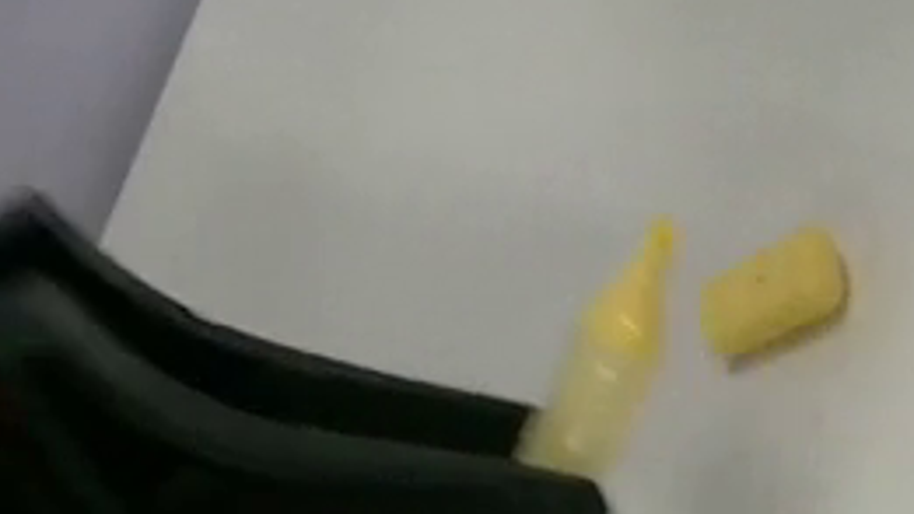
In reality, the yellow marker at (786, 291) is 24 mm wide.
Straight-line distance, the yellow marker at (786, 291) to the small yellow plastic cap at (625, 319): 83 mm.
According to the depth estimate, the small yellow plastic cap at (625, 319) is 286 mm from the camera.
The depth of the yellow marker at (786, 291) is 356 mm.
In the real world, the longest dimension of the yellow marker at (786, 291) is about 43 mm.
